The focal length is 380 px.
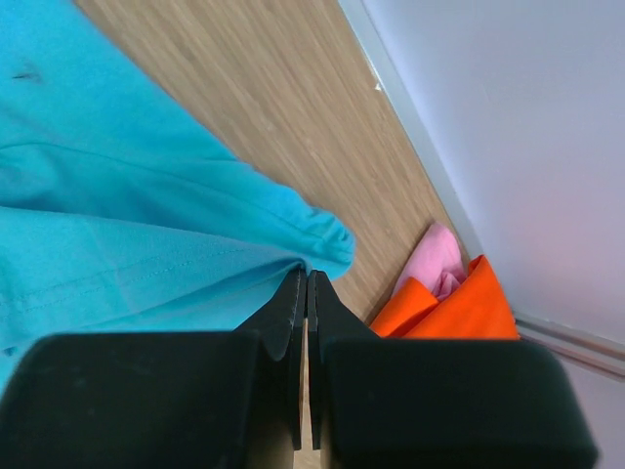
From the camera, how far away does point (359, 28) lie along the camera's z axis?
1.040ft

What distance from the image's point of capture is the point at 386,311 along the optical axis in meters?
0.33

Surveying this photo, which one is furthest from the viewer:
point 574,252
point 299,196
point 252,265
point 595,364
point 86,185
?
point 595,364

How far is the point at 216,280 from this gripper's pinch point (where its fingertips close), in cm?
5.3

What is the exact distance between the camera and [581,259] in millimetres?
359

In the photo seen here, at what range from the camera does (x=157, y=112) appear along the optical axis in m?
0.22

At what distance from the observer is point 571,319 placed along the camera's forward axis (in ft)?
1.43

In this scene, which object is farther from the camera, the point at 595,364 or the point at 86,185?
the point at 595,364

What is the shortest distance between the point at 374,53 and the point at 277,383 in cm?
33.5

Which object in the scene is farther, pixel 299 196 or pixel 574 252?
pixel 574 252

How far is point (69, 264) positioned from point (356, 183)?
0.21 metres

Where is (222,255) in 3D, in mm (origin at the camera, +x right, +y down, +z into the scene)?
(-44, 10, 184)

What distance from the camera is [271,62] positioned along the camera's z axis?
0.26 meters

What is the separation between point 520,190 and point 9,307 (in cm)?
38.2

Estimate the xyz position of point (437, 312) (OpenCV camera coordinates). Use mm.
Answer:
(107, 68, 330)

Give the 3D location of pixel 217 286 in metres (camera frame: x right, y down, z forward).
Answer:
(-0.047, 0.025, 0.184)

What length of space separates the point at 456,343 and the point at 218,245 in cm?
16.3

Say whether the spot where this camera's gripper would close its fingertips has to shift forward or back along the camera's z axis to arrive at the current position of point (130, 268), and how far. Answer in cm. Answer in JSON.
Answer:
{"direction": "forward", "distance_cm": 3.3}

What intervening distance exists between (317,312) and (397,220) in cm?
26.1

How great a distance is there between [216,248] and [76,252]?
65 mm

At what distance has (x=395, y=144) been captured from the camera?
334 mm

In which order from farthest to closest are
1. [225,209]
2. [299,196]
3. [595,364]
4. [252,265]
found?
1. [595,364]
2. [299,196]
3. [225,209]
4. [252,265]

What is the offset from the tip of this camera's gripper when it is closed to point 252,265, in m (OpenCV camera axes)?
(-0.026, -0.003, 0.029)

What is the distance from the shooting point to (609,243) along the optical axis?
12.76 inches

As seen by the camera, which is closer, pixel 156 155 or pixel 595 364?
pixel 156 155

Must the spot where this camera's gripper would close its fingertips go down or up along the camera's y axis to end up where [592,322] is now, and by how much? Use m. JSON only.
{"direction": "down", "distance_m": 0.079}

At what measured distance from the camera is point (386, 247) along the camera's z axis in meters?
0.34
